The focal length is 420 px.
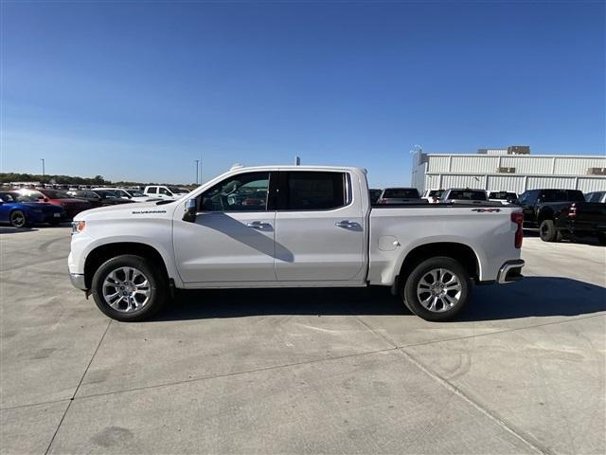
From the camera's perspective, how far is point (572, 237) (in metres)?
13.9

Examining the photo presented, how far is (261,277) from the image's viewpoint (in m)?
5.07

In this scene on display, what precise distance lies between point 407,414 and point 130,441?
195cm

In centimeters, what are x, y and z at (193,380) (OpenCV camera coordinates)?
(-94, 132, 360)

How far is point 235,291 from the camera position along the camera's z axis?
6.50 m

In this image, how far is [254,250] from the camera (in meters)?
5.02

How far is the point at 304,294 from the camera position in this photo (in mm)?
6359

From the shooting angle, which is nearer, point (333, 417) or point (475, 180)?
point (333, 417)

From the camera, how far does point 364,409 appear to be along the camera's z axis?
3152 mm

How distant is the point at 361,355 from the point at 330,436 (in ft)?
4.41

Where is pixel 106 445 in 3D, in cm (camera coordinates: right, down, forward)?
(-129, 143, 274)

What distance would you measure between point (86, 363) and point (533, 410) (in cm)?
388

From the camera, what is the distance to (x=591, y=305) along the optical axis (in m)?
6.04

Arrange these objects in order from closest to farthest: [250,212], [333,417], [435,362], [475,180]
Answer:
1. [333,417]
2. [435,362]
3. [250,212]
4. [475,180]

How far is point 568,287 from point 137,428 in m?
7.08

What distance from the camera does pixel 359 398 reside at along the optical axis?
330 cm

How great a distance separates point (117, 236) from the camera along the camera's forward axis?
4.95 meters

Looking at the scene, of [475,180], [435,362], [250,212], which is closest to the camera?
[435,362]

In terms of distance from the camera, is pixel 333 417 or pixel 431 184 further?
pixel 431 184

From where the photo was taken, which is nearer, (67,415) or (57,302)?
(67,415)

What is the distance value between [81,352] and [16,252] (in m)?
7.72

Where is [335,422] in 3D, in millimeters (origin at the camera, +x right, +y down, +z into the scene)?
(233, 1390, 2975)

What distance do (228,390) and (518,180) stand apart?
3711 centimetres
